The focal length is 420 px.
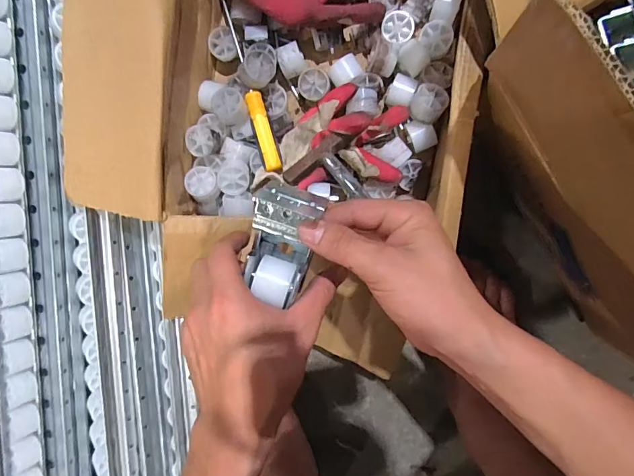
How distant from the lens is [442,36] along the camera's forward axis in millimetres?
448

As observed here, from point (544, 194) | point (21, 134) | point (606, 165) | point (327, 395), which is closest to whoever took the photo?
point (606, 165)

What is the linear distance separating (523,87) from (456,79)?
67mm

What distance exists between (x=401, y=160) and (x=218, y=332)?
277 millimetres

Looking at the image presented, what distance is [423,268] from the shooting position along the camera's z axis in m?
0.243

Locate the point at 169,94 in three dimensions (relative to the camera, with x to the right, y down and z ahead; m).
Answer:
(-0.142, -0.138, 0.393)

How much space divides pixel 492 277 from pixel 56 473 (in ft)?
1.784

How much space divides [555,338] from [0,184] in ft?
2.044

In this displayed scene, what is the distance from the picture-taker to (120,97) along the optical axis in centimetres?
38.0

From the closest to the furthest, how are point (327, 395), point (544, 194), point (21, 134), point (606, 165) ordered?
point (606, 165)
point (544, 194)
point (21, 134)
point (327, 395)

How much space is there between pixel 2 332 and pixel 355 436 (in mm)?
415

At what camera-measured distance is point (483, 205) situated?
471 mm

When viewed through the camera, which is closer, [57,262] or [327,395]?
[57,262]

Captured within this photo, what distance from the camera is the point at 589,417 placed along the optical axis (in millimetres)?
229

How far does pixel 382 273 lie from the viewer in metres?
0.244

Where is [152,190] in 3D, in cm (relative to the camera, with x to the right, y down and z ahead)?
(-15.1, -4.4, 37.9)

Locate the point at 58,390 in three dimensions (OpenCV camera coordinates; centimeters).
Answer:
(-29.3, 17.2, 47.5)

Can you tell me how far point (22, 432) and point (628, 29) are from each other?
727 mm

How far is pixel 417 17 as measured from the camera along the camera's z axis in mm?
444

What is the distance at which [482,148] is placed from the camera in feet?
1.504

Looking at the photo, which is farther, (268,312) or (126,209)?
(126,209)

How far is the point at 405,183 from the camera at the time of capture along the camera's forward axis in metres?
0.461

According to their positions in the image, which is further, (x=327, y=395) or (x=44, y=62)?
(x=327, y=395)
